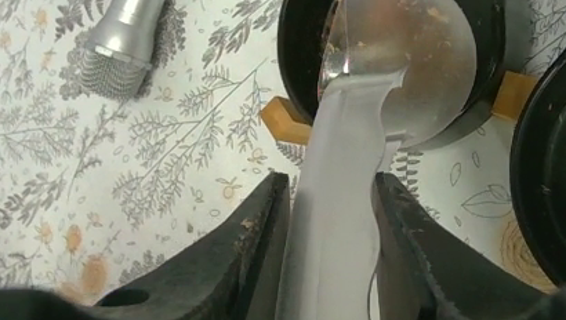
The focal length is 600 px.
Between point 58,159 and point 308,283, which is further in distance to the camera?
point 58,159

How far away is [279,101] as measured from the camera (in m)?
0.328

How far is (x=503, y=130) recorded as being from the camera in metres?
0.297

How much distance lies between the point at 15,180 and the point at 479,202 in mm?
422

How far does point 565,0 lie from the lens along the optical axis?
0.283m

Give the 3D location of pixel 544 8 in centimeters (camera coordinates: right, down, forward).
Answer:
(13.3, -7.7, 28.9)

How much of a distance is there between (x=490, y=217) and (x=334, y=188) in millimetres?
181

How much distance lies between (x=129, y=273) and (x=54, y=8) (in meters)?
0.257

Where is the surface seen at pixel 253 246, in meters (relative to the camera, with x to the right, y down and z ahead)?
(-0.005, 0.014, 0.102)

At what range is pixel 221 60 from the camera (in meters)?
0.419

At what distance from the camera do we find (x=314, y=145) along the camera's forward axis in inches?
6.07

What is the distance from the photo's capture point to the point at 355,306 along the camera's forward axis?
0.128 m

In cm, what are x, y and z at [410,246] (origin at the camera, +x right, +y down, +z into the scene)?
(2.1, 1.4, 9.7)

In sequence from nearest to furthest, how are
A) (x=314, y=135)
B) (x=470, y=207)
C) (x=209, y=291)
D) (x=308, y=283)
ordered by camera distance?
(x=209, y=291) < (x=308, y=283) < (x=314, y=135) < (x=470, y=207)

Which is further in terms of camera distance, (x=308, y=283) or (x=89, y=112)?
(x=89, y=112)

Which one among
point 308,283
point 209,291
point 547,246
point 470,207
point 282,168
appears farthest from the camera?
point 282,168

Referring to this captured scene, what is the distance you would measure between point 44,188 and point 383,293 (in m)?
0.461

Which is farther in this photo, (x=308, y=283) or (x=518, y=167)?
(x=518, y=167)

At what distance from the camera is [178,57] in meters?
0.444

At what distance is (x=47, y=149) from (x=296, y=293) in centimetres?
45.5

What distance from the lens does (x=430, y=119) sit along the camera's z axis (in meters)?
0.176

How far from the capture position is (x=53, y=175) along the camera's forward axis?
1.711 feet

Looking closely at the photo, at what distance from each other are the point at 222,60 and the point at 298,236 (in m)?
0.301
